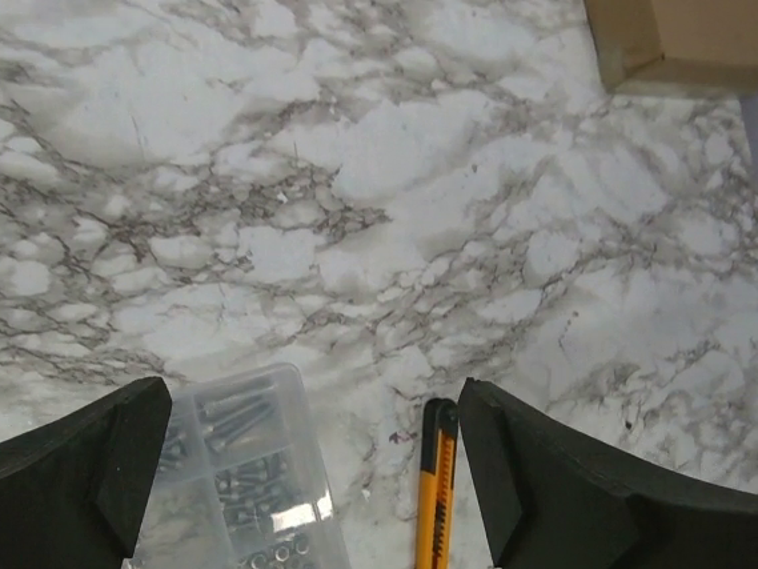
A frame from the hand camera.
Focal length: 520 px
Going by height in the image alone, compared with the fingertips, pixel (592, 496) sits lower.
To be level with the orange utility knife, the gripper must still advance 12.3 cm.
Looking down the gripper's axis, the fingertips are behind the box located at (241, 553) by 2.2 cm.
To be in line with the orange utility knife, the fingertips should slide 8.6 cm right.
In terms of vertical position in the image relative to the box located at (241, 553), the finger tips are further up.
